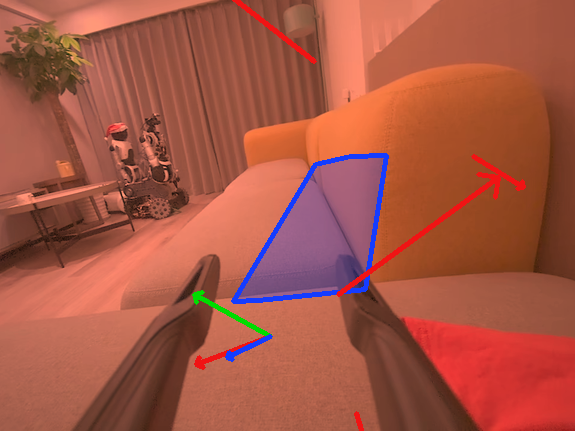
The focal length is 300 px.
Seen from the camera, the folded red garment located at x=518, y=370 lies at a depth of 9 inches.
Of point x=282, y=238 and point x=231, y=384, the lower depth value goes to point x=231, y=384.
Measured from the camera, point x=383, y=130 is 21 inches away.
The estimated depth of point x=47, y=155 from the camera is 113 inches.
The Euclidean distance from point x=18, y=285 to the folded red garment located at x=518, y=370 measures 94 inches.
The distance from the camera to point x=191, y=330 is 3 inches.
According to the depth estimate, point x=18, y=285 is 67 inches from the camera.
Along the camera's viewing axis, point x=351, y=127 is 28 inches out.
